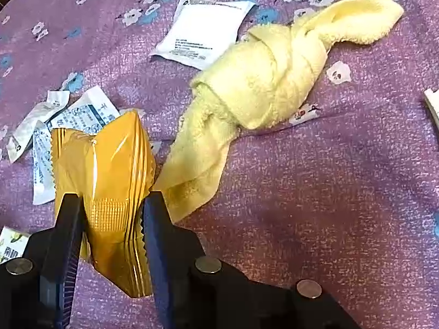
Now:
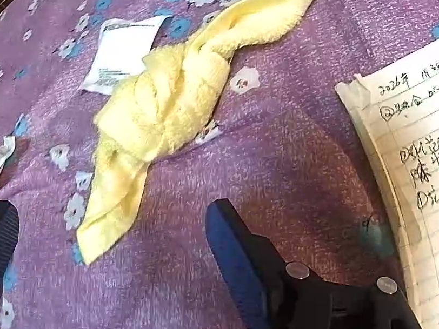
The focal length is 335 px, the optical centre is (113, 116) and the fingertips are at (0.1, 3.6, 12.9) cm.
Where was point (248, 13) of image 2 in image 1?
[349, 13]
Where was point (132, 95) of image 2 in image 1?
[248, 59]
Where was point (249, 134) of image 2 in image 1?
[347, 121]
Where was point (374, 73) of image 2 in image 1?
out of view
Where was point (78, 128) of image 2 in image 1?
[149, 93]
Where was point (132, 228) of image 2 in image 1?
[212, 201]
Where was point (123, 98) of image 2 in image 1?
[238, 60]
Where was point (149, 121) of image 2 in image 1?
[264, 87]
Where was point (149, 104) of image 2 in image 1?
[265, 71]
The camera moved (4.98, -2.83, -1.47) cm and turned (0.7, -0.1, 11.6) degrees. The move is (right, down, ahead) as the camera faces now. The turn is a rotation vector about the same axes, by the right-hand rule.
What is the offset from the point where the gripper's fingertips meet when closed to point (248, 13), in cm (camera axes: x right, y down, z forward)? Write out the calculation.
In image 1: (349, 13)
Lens distortion: too large to triangulate
Depth ≈ 16.3 cm
Right of the camera ≈ 7.3 cm
Down from the camera ≈ -5.5 cm
Offset = (right, down, depth) - fingertips = (7.3, -5.5, 16.3) - (0.1, 3.6, 12.9) = (7.2, -9.1, 3.4) cm
If I closed now, would that point be between the fingertips? no
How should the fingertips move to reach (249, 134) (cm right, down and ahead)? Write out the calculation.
In image 1: (347, 121)
Lens distortion: too large to triangulate
Depth ≈ 15.8 cm
Right of the camera ≈ 6.9 cm
Down from the camera ≈ 0.9 cm
Offset = (right, down, depth) - fingertips = (6.9, 0.9, 15.8) - (0.1, 3.6, 12.9) = (6.8, -2.7, 2.9) cm
If I closed now, would that point be between the fingertips? no
